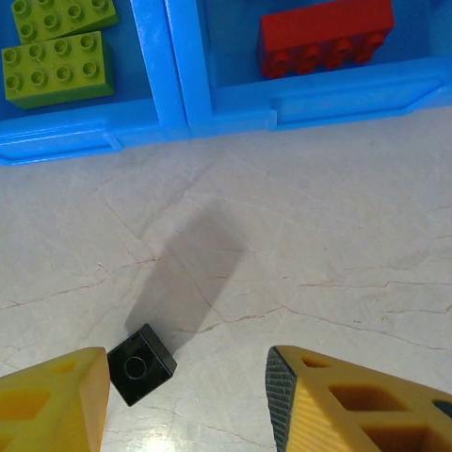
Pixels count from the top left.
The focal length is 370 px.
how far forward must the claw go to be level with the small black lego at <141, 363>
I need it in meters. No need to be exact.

0.08 meters

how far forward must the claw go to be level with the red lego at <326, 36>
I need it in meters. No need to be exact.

0.14 meters

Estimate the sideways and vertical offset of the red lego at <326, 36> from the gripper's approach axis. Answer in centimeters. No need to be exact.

right by 7 centimeters; up by 8 centimeters

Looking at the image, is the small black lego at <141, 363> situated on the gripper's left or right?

left

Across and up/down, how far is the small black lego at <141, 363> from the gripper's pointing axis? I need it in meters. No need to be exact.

left by 0.02 meters; down by 0.09 meters

